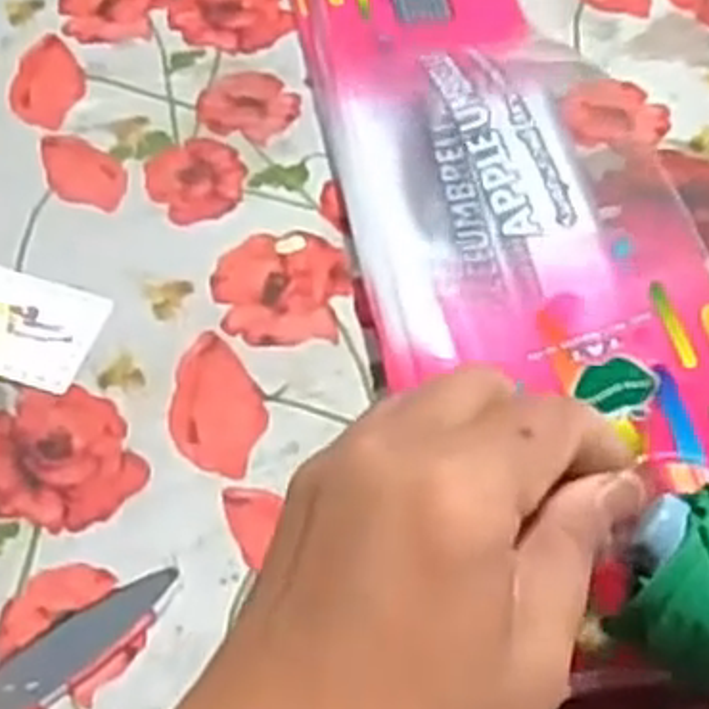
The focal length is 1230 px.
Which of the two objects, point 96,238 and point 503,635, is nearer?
point 503,635

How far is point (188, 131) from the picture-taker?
1.521ft

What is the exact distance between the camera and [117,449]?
38.2cm

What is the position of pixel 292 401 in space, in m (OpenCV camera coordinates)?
(-0.020, 0.015, 0.390)

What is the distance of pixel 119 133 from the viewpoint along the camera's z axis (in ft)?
1.52

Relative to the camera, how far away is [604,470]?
0.30 metres

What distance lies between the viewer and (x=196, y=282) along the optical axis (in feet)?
1.38

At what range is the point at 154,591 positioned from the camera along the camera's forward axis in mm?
351

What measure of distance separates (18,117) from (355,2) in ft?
0.46

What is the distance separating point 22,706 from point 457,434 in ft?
0.51

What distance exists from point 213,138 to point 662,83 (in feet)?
0.57

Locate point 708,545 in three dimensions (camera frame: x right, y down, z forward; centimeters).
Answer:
(8.0, 4.3, 28.1)

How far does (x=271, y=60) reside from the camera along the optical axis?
1.600 ft

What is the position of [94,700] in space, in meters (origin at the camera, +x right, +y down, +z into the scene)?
(-0.070, 0.094, 0.335)

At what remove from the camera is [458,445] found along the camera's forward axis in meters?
0.26

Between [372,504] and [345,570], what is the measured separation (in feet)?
0.05

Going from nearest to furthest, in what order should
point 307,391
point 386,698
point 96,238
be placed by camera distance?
point 386,698 < point 307,391 < point 96,238

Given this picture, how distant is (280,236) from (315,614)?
20.6 centimetres

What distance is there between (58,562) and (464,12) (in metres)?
0.27

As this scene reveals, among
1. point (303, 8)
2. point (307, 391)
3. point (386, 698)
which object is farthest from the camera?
point (303, 8)

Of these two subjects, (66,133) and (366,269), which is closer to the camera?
(366,269)

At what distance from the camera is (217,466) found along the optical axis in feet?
1.24
